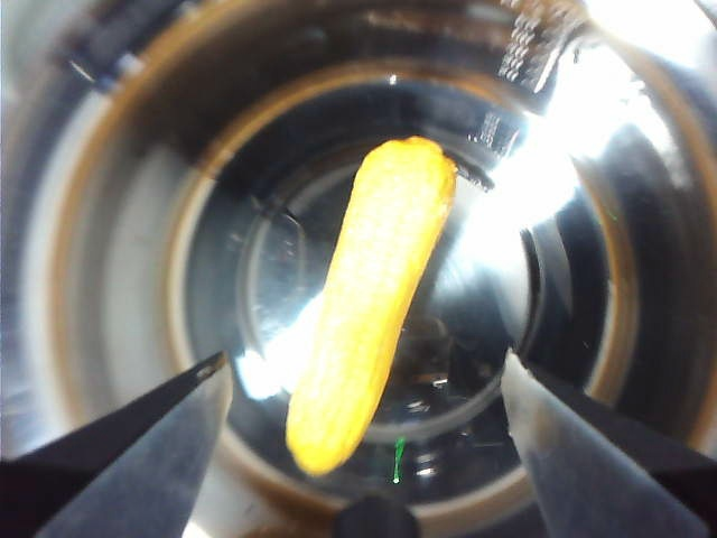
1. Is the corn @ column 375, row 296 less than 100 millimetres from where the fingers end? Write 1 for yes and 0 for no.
1
